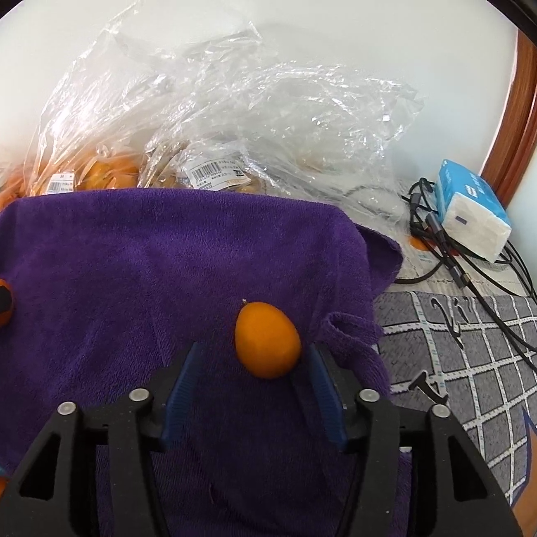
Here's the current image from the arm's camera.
Tell me the distance from the viewpoint to the large orange mandarin located at (268, 347).
[a] 16.8 inches [b] 10.8 inches [c] 4.5 inches [d] 7.0 inches

[c] 4.5 inches

For a two-finger grasp, how wide is the large orange mandarin located at (268, 347)?
[a] 1.2 inches [b] 2.5 inches

[a] 1.2 inches

Estimate depth: the purple fleece towel located at (117, 278).
[a] 11.4 inches [b] 6.2 inches [c] 3.4 inches

[b] 6.2 inches

